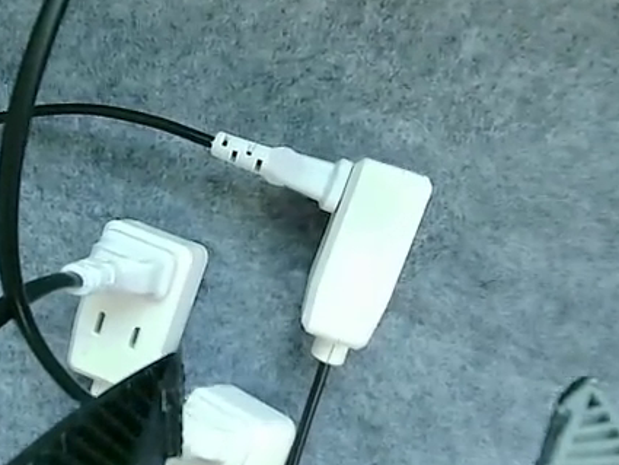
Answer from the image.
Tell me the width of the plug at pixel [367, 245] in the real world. 21 mm.
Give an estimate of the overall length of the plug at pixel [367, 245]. 54 mm.
